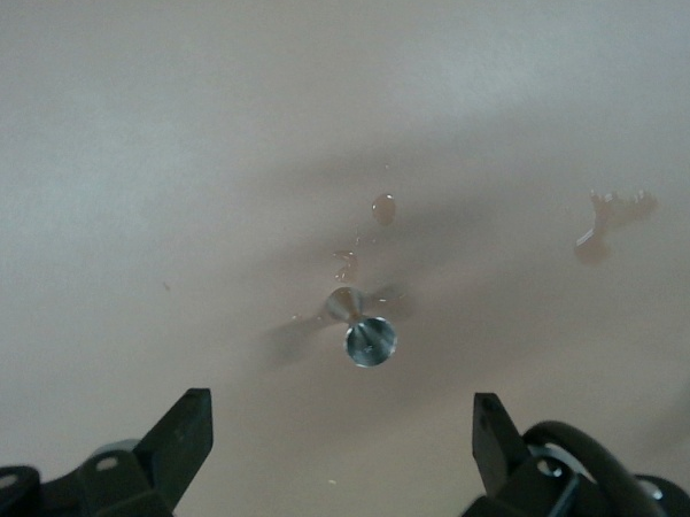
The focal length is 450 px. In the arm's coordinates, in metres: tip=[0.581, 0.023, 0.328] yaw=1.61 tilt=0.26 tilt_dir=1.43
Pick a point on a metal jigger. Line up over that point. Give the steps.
Metal jigger: at (371, 339)
Where the gripper would land: (284, 264)
Gap right in the image ~ 0.069 m
Gap up in the image ~ -0.058 m
Image right, in the arm's axes = (cos(yaw), sin(yaw)) = (cos(1.61), sin(1.61)) = (-0.039, 0.999)
Image up, in the arm's axes = (-sin(yaw), cos(yaw)) = (-0.999, -0.039)
Move = gap right * image right + gap up * image up = 0.069 * (-0.039, 0.999) + (-0.058) * (-0.999, -0.039) = (0.055, 0.071) m
Goal = tip + move = (0.581, 0.023) + (0.055, 0.071) = (0.636, 0.094) m
Length of the move = sqrt(0.055**2 + 0.071**2) = 0.090 m
Lined up before moving (within 0.02 m)? 0.090 >= 0.02, so no
